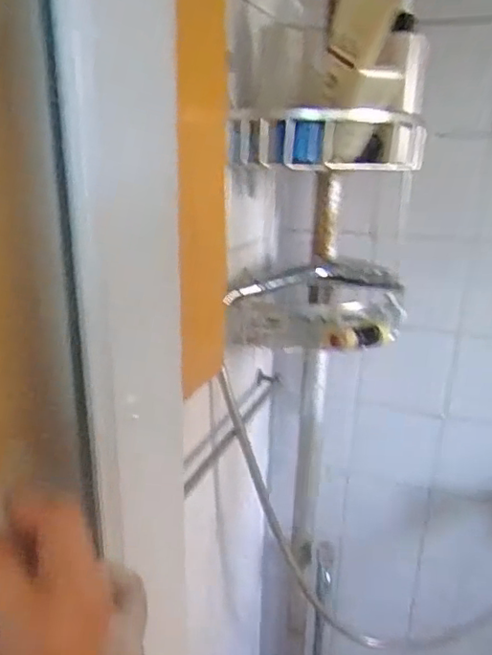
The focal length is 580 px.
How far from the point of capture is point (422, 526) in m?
1.056

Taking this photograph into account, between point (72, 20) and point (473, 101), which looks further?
point (473, 101)

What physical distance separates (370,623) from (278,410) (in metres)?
0.467

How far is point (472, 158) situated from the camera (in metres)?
0.884

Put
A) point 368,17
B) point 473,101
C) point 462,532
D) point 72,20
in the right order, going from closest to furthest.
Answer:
1. point 72,20
2. point 368,17
3. point 473,101
4. point 462,532

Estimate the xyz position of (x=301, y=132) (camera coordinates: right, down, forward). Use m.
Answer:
(0.063, -0.221, 0.692)

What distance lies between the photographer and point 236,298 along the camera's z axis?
75.1cm

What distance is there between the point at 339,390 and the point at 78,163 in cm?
81.8

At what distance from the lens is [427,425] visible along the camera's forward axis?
1012 mm

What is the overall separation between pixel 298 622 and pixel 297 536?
7.71 inches

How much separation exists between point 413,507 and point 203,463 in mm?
526

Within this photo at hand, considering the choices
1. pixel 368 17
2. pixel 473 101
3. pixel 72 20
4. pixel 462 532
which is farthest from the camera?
pixel 462 532

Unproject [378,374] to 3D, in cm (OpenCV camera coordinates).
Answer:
(23.1, 8.4, 102.9)

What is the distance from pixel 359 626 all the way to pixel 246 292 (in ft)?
2.480

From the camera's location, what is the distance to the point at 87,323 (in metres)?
0.338

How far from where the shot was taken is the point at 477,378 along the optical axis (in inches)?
37.41

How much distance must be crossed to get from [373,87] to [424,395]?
52.9 cm

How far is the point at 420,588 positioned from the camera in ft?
3.523

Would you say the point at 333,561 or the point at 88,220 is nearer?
the point at 88,220

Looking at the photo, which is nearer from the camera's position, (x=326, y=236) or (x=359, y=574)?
(x=326, y=236)

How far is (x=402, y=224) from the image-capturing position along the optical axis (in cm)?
90.6

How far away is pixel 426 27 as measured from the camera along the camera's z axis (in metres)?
0.853

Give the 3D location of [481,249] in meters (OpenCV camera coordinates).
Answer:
(0.353, -0.115, 0.906)
